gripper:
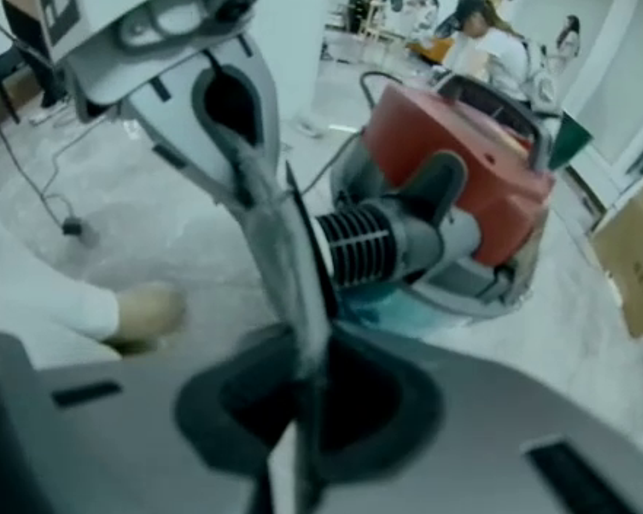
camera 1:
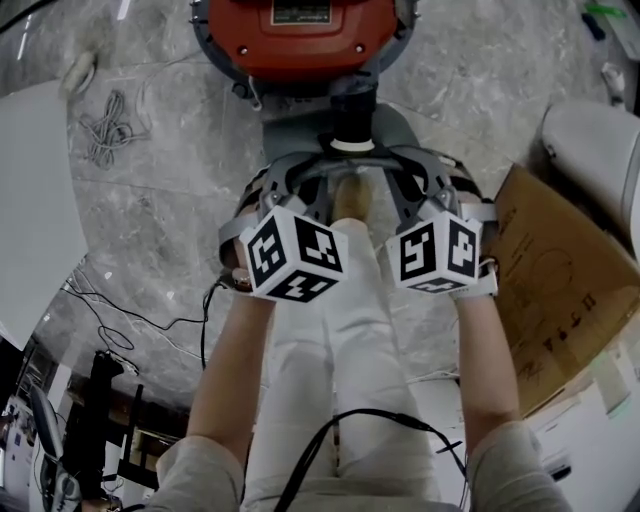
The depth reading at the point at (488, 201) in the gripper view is 13.4 centimeters.
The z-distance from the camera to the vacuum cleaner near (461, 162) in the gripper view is 10.0 centimeters.
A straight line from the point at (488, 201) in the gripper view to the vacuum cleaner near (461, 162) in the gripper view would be 5.8 centimeters long.
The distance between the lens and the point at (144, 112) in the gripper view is 6.8 centimeters.
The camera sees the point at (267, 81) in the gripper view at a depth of 11.2 centimeters.
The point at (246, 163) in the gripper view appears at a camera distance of 11.9 centimeters.
